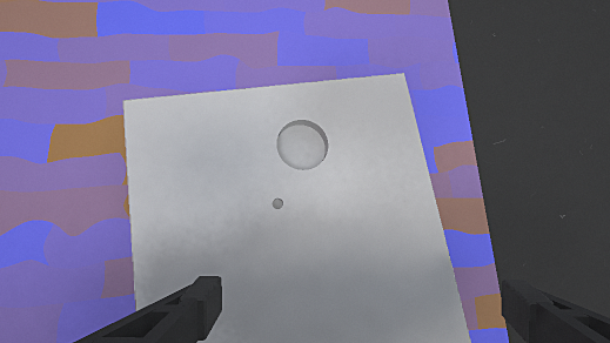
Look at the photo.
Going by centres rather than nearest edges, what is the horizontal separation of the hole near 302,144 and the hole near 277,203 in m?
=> 0.025 metres.
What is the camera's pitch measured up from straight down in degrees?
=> 13 deg.
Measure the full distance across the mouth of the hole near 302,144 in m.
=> 0.020 metres.
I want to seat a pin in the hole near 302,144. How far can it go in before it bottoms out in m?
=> 0.007 metres.
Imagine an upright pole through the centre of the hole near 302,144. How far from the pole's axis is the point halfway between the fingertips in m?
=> 0.054 metres.
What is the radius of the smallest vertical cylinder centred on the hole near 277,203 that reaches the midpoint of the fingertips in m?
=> 0.037 metres.
